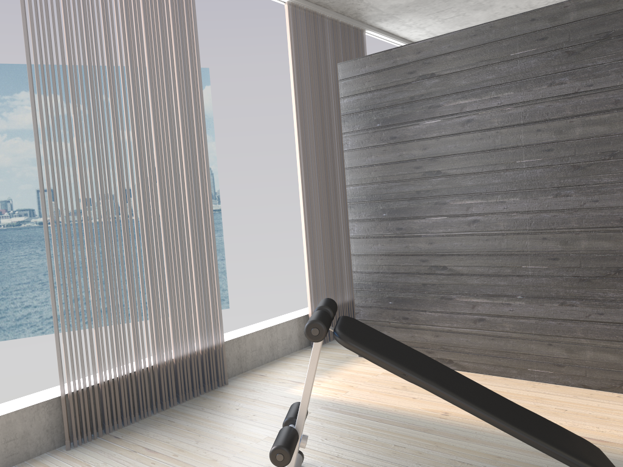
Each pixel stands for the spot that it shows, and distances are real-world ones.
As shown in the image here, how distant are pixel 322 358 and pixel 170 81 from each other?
221 centimetres

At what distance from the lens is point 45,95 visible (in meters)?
2.69

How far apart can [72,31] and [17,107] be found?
3035 centimetres

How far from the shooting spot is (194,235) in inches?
134

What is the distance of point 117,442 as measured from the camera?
9.14ft

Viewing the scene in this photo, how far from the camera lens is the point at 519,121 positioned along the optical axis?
3125 mm

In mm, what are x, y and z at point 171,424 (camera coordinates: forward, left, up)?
(2981, 771, -1054)

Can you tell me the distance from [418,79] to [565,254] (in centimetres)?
141

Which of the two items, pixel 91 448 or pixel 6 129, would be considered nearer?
pixel 91 448

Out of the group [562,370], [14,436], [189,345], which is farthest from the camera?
[189,345]

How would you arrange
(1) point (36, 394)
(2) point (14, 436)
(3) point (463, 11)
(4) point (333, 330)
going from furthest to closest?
(3) point (463, 11), (1) point (36, 394), (2) point (14, 436), (4) point (333, 330)

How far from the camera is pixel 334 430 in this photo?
2739mm

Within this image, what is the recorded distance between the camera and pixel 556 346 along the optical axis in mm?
3112

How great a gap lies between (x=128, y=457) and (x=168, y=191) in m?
1.49

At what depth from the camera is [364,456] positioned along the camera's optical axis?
7.99 feet

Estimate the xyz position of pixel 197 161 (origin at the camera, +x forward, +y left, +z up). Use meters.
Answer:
(3.43, 0.73, 0.46)

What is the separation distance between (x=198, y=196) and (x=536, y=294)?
2149mm

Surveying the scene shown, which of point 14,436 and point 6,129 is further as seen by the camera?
point 6,129

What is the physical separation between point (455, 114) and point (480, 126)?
0.18 metres

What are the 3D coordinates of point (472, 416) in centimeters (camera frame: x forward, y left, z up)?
(277, -83, -94)

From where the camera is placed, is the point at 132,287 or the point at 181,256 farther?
the point at 181,256

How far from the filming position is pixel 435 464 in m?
2.32

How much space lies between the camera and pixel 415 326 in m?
3.67
